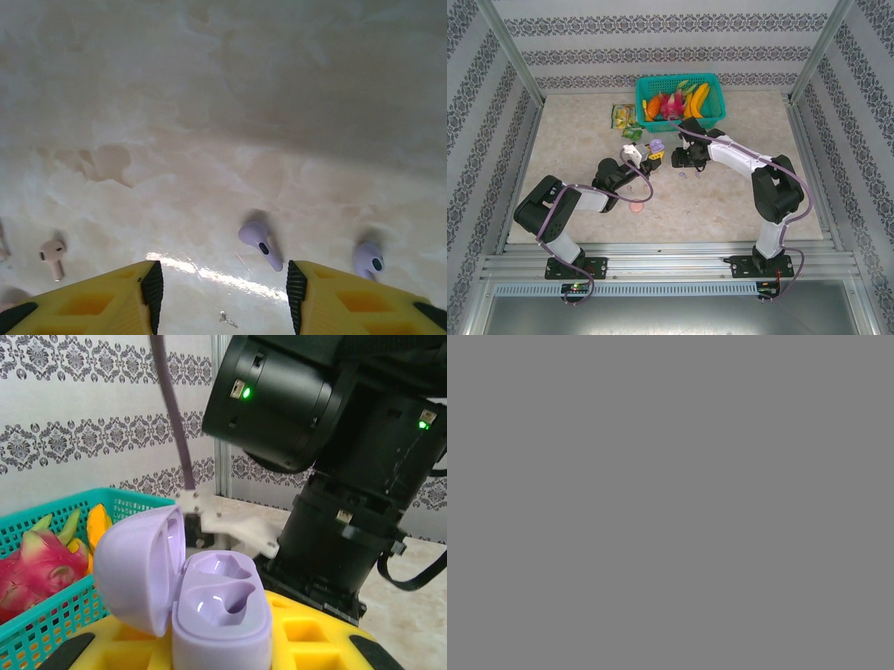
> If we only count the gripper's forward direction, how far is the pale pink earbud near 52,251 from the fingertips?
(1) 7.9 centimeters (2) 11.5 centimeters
1
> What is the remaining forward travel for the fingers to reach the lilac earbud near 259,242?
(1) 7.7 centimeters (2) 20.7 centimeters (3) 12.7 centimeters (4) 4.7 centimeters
4
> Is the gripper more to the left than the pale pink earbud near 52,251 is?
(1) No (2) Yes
1
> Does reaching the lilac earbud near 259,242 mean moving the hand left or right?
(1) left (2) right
2
